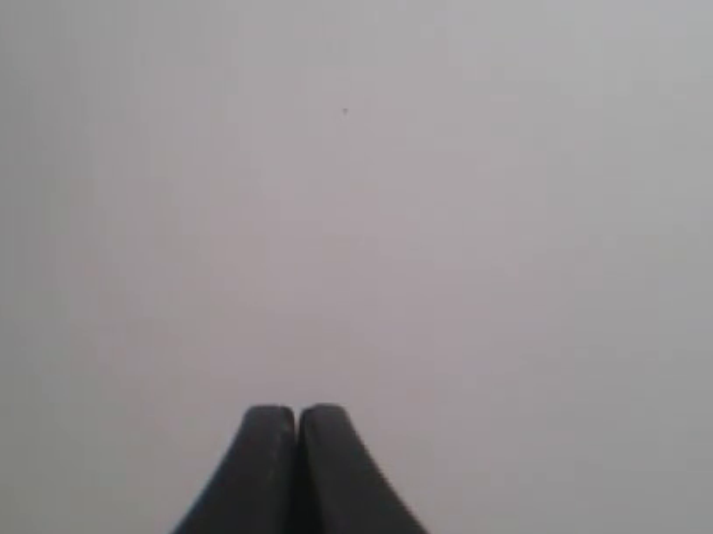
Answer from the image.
measured depth of the point at [375, 510] = 9.0 cm
the point at [374, 520] distance from viewpoint = 8.8 cm
farther target (the point at [247, 480], the point at [493, 252]) = the point at [493, 252]
viewer distance to the point at [428, 326] = 37.0 cm
3D distance between the point at [428, 326] and the point at [20, 202] = 18.0 cm
